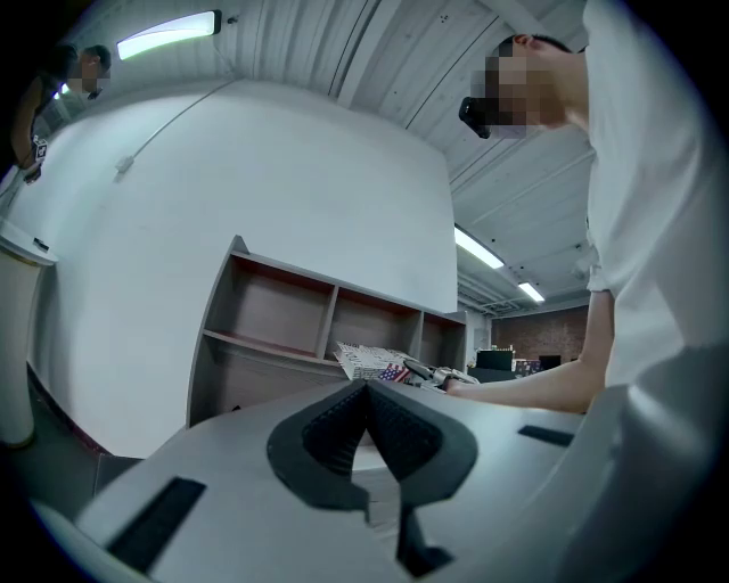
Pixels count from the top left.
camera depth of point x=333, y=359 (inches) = 17.8
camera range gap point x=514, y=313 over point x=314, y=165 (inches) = 134.0
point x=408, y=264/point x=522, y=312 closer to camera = point x=408, y=264
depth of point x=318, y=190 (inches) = 27.0
